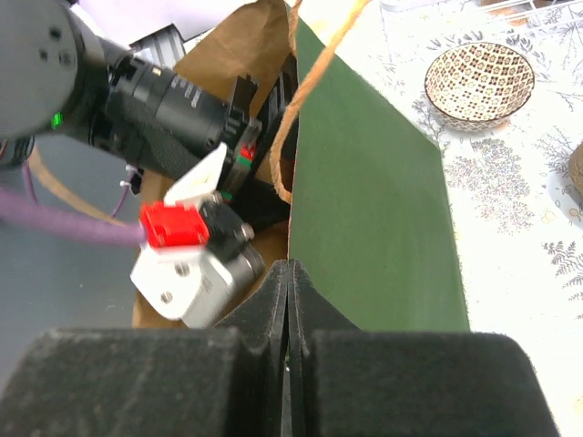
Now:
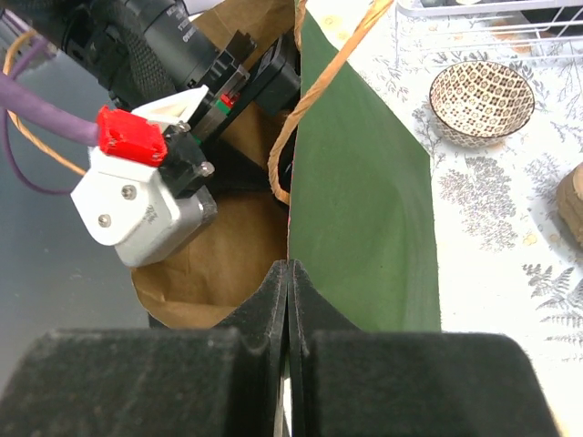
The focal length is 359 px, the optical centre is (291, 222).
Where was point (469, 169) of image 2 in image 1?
[476, 154]
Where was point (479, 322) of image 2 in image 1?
[504, 308]
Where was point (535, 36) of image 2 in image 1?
[529, 7]
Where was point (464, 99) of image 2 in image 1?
[462, 83]
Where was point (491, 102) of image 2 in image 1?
[490, 82]
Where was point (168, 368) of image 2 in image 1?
on the gripper
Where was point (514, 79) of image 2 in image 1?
[510, 56]
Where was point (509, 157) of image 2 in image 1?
[517, 135]
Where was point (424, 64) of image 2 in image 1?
[418, 53]
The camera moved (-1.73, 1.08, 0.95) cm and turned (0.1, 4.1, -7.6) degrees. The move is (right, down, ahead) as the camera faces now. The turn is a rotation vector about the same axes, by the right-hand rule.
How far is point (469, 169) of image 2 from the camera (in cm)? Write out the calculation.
Same point in image 1: (476, 154)
Lens distortion: small
With the camera's turn undone = (476, 154) rotated by (-0.1, -4.1, 7.6) degrees = (452, 179)
Disparity in x = 452 - 469 = -17 px
Pixels from centre = 452 - 291 = 161 px
Depth = (focal length * move right - pixels from centre * move ahead) / disparity = (359 * (-1.73) - 161 * 0.95) / (-17) = (-621.07 - 152.95) / (-17) = -774.02 / (-17) = 45.5 cm
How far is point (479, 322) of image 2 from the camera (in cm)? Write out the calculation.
Same point in image 1: (504, 308)
Lens distortion: small
With the camera's turn undone = (504, 308) rotated by (-0.1, -4.1, 7.6) degrees = (458, 330)
Disparity in x = 458 - 479 = -21 px
Pixels from centre = 458 - 291 = 167 px
Depth = (focal length * move right - pixels from centre * move ahead) / disparity = (359 * (-1.73) - 167 * 0.95) / (-21) = (-621.07 - 158.65) / (-21) = -779.72 / (-21) = 37.1 cm
